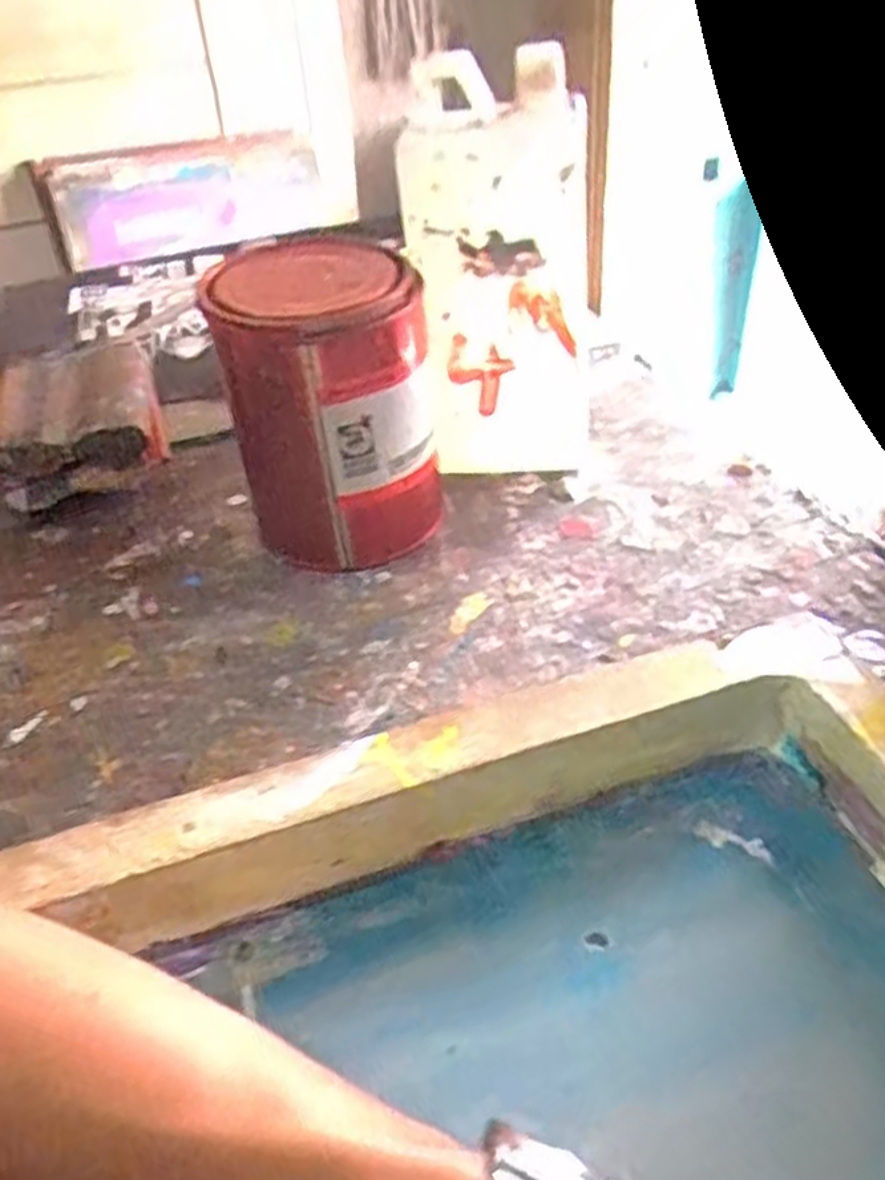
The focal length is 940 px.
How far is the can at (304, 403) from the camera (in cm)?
50.3
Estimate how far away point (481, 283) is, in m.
0.491
